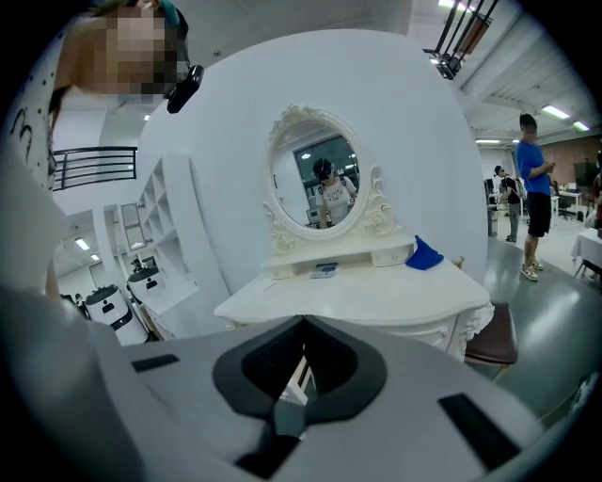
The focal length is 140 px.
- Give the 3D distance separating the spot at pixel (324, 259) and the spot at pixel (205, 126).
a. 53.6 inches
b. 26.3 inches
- a.
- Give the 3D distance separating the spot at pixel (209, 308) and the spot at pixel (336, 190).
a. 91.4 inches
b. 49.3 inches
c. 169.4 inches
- b.
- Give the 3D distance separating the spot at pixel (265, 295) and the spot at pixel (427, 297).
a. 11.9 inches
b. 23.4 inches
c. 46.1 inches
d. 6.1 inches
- b.
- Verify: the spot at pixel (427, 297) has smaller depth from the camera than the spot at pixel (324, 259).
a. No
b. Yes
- b.
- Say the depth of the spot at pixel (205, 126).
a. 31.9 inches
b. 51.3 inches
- a.
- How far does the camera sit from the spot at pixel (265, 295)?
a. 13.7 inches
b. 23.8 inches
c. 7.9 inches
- b.
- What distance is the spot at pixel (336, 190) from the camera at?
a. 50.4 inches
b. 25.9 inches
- b.
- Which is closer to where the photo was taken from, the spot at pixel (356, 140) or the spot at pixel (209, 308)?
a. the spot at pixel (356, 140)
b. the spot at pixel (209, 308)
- a.
